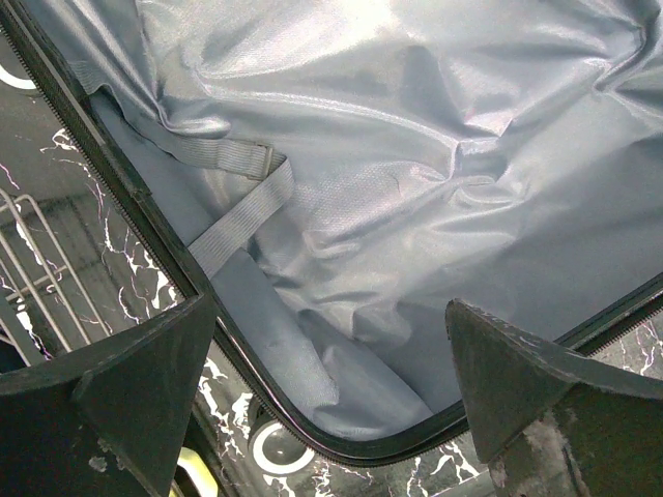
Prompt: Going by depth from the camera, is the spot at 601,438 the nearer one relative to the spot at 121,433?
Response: yep

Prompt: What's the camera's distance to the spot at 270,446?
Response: approximately 11.4 inches

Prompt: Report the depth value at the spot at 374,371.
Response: approximately 10.7 inches

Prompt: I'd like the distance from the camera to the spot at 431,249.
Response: approximately 12.8 inches

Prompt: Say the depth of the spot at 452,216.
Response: approximately 12.7 inches

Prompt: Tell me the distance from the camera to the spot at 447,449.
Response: approximately 13.8 inches

